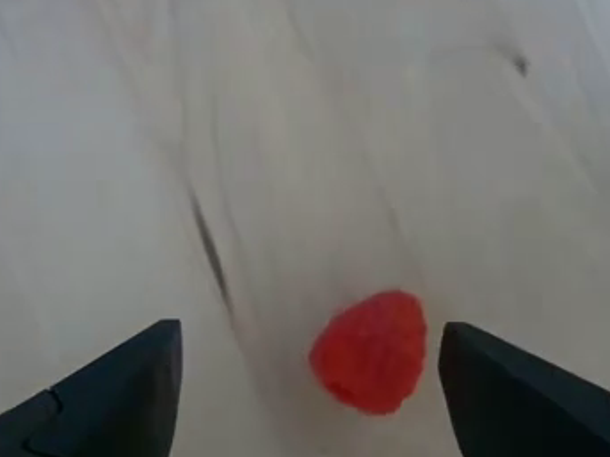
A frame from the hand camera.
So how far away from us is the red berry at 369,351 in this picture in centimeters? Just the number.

12.5

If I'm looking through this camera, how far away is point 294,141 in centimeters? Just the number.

14.5

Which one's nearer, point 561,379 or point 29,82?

point 561,379

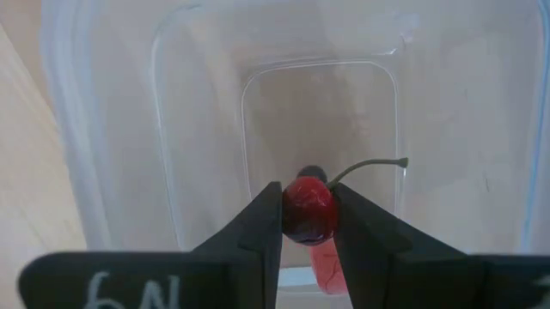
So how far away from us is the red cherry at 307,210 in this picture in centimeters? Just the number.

8.9

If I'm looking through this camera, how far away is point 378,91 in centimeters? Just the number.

12.9

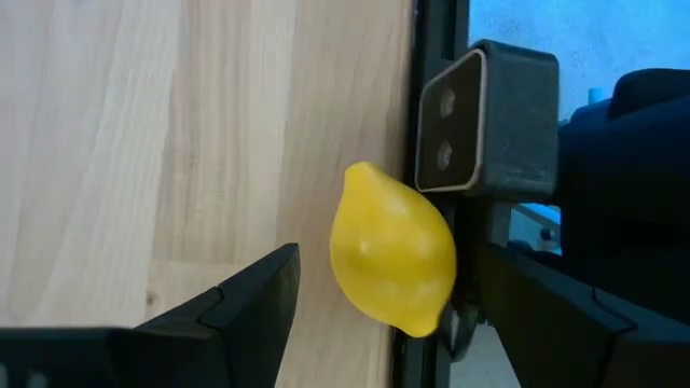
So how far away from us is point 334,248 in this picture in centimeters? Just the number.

12.2

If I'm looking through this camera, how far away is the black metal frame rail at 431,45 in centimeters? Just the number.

15.1

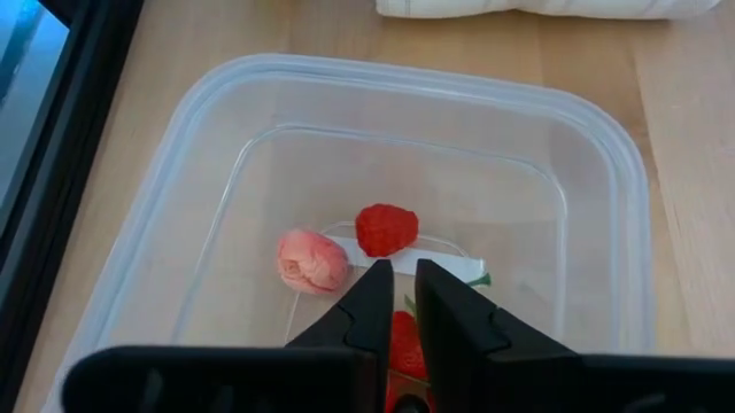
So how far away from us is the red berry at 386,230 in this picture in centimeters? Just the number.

16.3

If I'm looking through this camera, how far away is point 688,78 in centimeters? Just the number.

18.6

